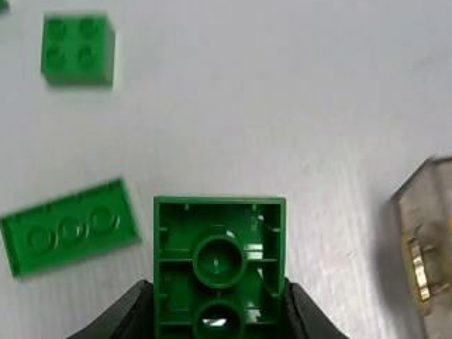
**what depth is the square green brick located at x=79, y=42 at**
27.2 centimeters.

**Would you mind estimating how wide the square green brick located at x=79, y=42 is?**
3.4 centimeters.

